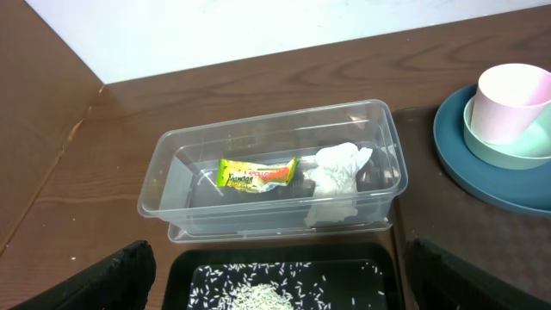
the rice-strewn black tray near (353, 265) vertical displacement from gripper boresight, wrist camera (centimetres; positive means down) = +19.9
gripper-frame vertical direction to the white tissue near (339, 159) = down
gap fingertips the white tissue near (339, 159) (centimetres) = 31.3
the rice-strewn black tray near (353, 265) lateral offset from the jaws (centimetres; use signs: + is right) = +9.4
